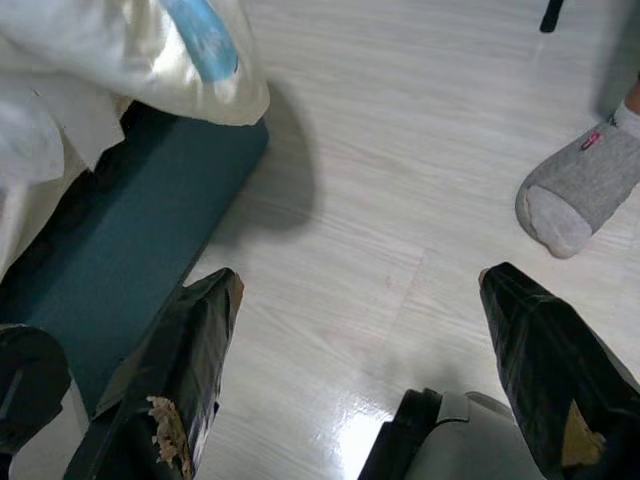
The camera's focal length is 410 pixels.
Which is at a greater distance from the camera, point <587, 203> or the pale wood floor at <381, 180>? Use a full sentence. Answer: Measured from the camera, the farther of point <587, 203> and the pale wood floor at <381, 180> is the pale wood floor at <381, 180>.
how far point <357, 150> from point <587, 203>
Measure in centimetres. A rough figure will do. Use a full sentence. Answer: The direct distance between point <357, 150> and point <587, 203> works out to 33 cm.
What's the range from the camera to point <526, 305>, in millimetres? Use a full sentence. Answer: Point <526, 305> has a depth from the camera of 81 mm.
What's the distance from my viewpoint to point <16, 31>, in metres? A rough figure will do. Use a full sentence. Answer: Relative to the camera, point <16, 31> sits at a depth of 0.22 m.
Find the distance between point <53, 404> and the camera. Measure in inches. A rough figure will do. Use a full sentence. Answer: The z-distance from the camera to point <53, 404> is 13 in.
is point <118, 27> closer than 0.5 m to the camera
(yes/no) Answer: yes
